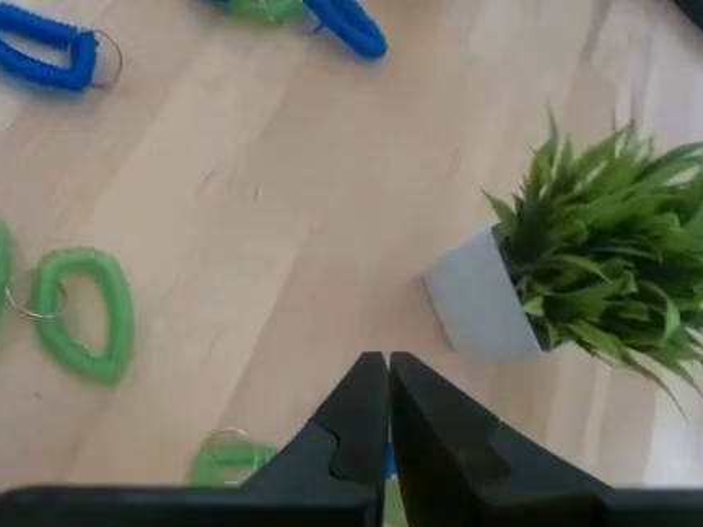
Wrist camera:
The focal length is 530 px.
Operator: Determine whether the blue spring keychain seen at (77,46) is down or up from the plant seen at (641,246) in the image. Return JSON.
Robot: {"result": "up"}
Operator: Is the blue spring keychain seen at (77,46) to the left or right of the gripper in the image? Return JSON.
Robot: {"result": "left"}
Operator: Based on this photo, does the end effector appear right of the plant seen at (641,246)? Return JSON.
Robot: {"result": false}
